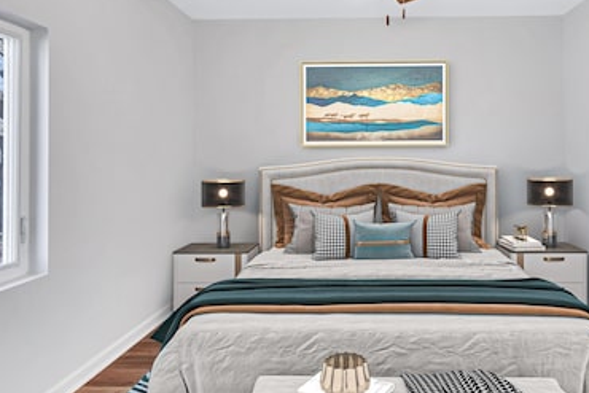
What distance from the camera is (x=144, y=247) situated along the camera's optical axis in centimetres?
409

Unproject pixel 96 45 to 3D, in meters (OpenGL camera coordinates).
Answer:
(-1.16, 0.90, -3.32)

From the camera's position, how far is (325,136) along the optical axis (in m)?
4.81

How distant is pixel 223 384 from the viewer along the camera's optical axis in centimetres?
246

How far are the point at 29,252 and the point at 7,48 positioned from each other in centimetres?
101

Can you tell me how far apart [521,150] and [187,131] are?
9.58 ft

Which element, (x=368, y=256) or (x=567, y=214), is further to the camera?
(x=567, y=214)

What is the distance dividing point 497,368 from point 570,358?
31 cm

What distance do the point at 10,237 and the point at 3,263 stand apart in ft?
0.40

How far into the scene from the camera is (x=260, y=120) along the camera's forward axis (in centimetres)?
491

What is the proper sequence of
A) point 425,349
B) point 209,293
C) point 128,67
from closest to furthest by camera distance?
point 425,349 → point 209,293 → point 128,67

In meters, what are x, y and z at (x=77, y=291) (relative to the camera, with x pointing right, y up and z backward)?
(-1.19, -0.52, -3.26)

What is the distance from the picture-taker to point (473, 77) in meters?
4.62

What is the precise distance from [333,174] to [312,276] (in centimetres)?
148

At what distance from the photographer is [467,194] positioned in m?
4.40

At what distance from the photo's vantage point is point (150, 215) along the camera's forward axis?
4180mm

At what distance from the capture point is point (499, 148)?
15.2 ft

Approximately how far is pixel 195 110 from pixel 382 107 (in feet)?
5.51

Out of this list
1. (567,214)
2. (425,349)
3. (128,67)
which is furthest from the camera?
(567,214)

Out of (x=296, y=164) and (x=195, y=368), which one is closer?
(x=195, y=368)

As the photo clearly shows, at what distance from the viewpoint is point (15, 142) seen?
2828mm

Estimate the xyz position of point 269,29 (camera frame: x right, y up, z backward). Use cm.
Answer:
(-21, 150, -484)

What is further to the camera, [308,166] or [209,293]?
[308,166]
